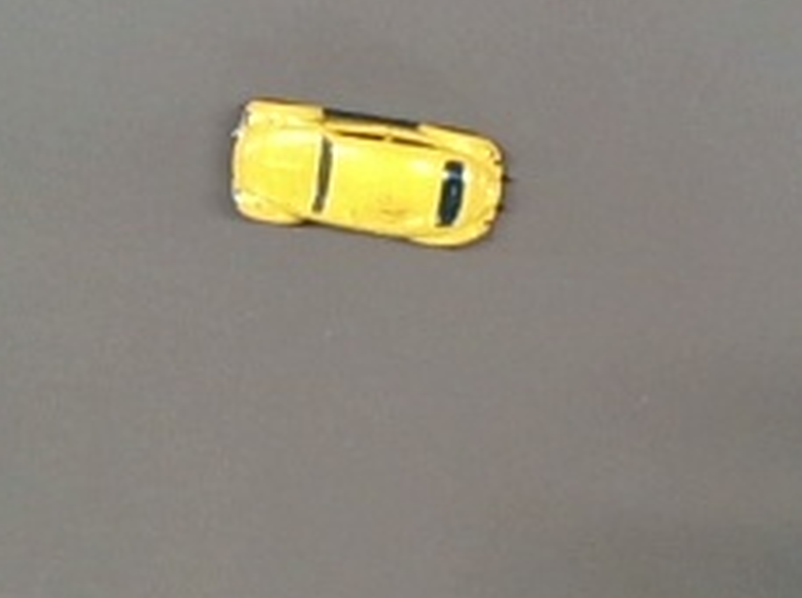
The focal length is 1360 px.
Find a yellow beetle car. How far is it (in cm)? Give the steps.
Location: (404, 180)
Endpoints: (232, 155), (499, 193)
Size in the image = sqrt((499 - 232)^2 + (193 - 155)^2) = 270 px
Physical size: about 10.5 cm
Distance from the camera = focal length * physical size / size in the image = 1360 * 10.5 / 270 = 52.9 cm
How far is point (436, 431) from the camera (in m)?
0.568
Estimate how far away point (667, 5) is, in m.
0.533
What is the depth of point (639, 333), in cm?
55.7
